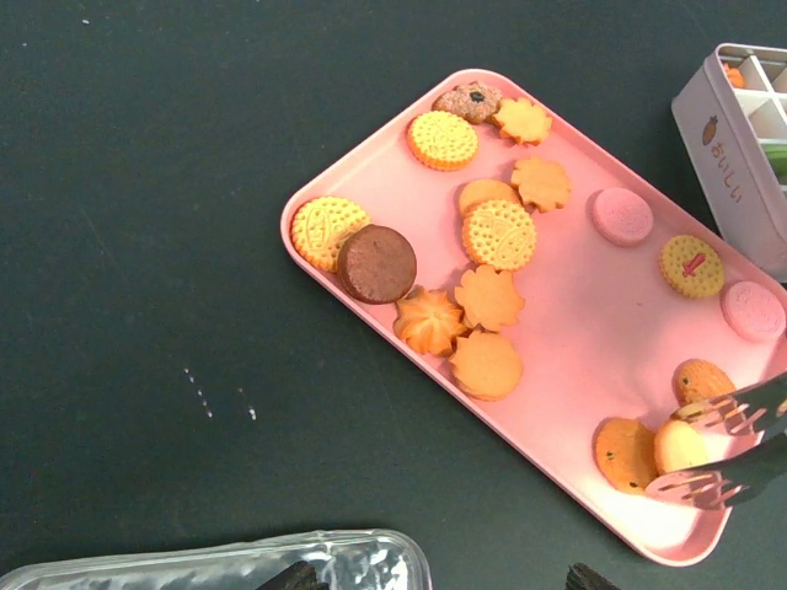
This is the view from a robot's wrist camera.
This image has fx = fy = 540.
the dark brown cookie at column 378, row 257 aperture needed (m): 0.044
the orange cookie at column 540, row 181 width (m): 0.041
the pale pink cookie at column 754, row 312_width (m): 0.045
